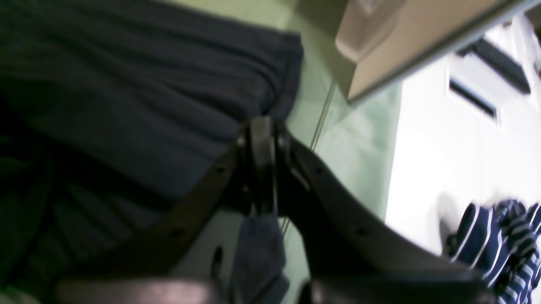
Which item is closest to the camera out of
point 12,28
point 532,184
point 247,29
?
point 12,28

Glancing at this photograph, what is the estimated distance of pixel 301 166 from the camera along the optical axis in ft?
0.277

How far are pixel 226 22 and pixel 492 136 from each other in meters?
0.732

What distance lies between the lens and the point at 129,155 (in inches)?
10.36

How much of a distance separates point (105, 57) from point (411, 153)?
0.535 meters

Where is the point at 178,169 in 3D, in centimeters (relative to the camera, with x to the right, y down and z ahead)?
(-10.9, 2.1, 27.2)

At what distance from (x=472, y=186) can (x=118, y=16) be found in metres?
0.744

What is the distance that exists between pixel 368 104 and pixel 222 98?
0.287 m

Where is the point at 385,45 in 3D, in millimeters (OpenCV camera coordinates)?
(195, -183, 393)

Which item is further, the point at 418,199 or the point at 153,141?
the point at 418,199

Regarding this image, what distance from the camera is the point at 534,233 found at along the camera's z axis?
1.563 feet

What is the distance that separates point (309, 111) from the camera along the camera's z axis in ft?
1.281

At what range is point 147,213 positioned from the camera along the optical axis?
10.42 inches

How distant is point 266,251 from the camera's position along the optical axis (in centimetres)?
30.5

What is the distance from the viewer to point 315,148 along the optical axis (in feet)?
1.234

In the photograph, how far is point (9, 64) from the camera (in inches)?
9.77

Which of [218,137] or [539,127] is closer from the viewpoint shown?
[218,137]
